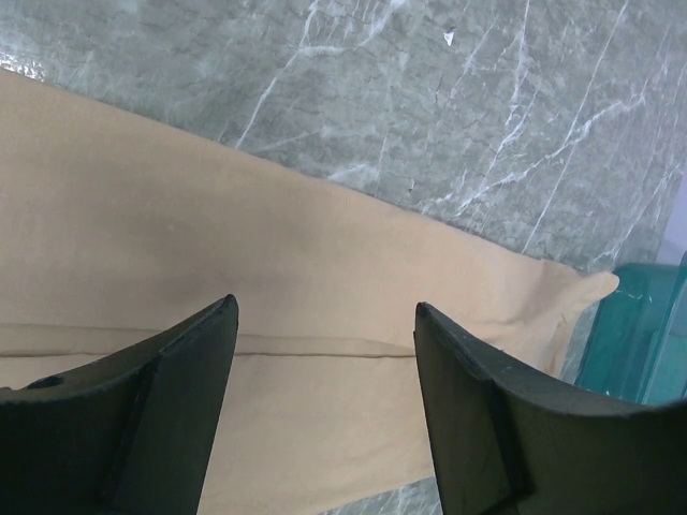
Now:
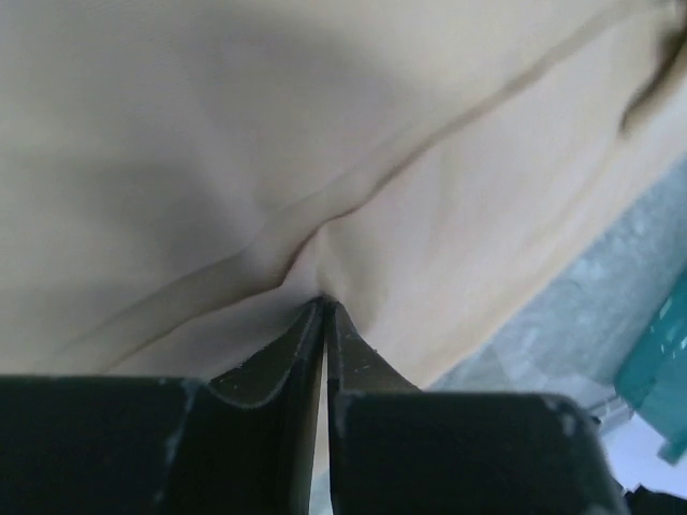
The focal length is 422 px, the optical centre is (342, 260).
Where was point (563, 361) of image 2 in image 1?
hidden
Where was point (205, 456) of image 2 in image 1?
on the gripper
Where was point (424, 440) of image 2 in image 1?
on the gripper
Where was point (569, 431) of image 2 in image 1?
on the gripper
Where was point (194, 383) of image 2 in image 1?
on the gripper
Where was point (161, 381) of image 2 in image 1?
on the gripper
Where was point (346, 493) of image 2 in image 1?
on the gripper
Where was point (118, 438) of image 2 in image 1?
on the gripper
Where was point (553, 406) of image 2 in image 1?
on the gripper
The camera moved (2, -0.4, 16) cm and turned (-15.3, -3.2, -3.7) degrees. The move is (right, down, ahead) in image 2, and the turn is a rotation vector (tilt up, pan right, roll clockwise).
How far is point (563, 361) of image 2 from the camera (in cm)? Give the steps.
Match in image 1: hidden, so can't triangulate
Estimated depth: about 33.5 cm
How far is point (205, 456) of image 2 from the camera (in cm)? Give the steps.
Match in image 1: it moves with the camera, so can't triangulate
Estimated depth: about 3.6 cm
